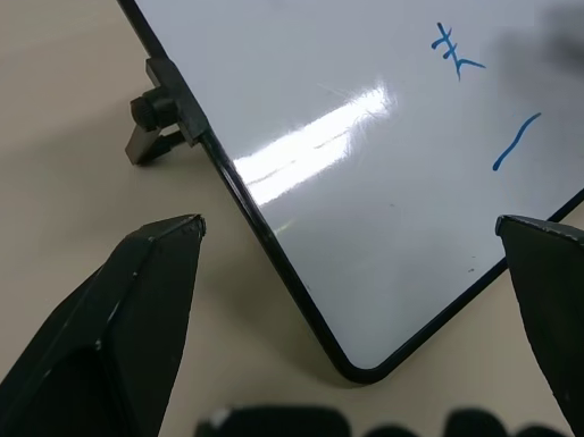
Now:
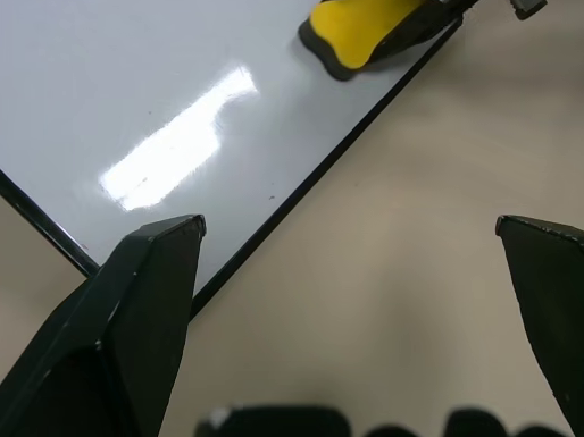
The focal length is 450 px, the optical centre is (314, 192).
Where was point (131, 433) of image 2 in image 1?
on the gripper
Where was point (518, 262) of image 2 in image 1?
on the gripper
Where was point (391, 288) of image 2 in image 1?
hidden
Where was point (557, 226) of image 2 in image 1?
on the gripper
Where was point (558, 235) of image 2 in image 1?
on the gripper
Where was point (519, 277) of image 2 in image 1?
on the gripper
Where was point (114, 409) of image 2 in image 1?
on the gripper
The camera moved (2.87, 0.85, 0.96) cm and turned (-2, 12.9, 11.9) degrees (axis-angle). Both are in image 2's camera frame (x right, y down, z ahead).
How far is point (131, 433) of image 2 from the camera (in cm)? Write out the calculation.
Same point in image 1: it moves with the camera, so can't triangulate
Estimated depth ≈ 6.5 cm
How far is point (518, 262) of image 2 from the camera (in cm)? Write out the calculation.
Same point in image 1: it moves with the camera, so can't triangulate
Estimated depth ≈ 9.5 cm
